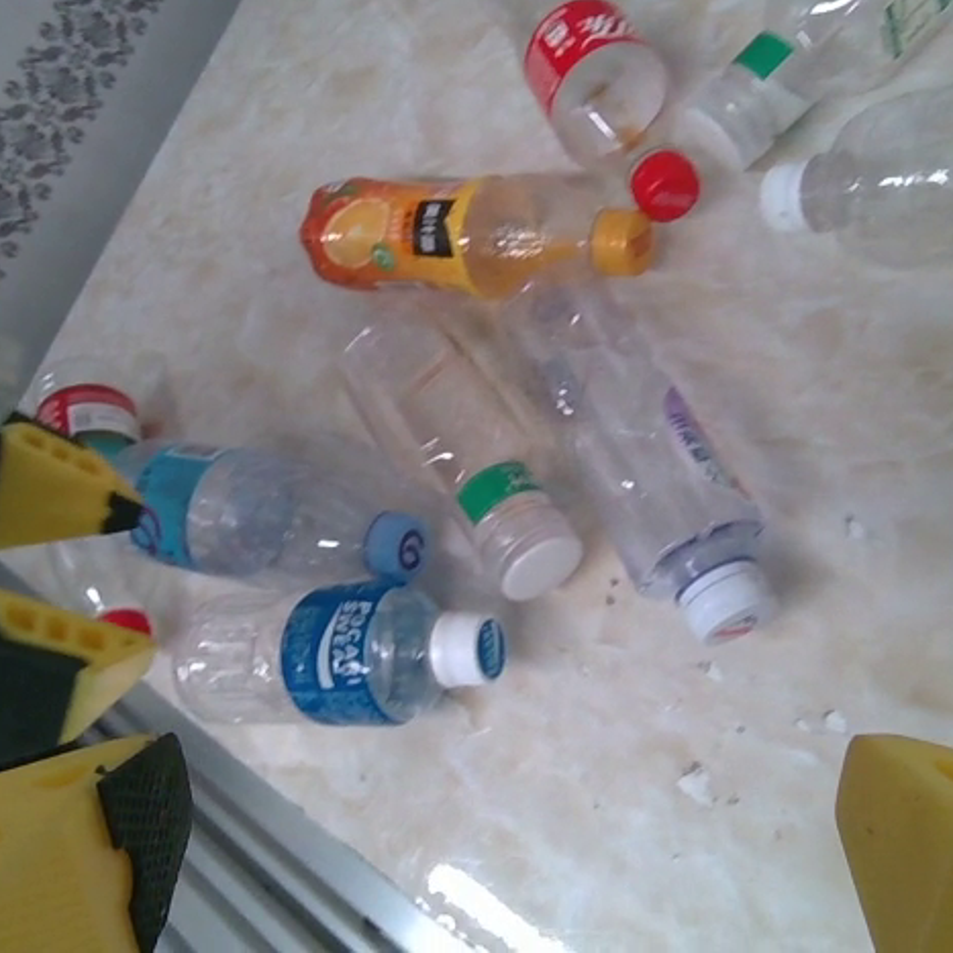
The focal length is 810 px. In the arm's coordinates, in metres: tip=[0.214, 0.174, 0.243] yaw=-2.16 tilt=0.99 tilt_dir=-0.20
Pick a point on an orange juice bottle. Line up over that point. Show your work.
Orange juice bottle: at (468, 233)
Where the gripper would land: (846, 818)
Offset right in the picture: about -0.118 m
Offset up in the picture: about 0.261 m
Picture right, in the arm's axes = (cos(yaw), sin(yaw)) = (cos(-2.16), sin(-2.16)) = (-0.556, -0.831)
Picture up, in the arm's axes = (-sin(yaw), cos(yaw)) = (0.831, -0.556)
Move = offset right * picture right + offset up * picture up = -0.118 * (-0.556, -0.831) + 0.261 * (0.831, -0.556) = (0.282, -0.047) m
Goal = tip + move = (0.214, 0.174) + (0.282, -0.047) = (0.496, 0.127) m
Length of the move = sqrt(0.282^2 + (-0.047)^2) = 0.286 m
Lined up to begin with (within 0.02 m)? 0.286 >= 0.02, so no
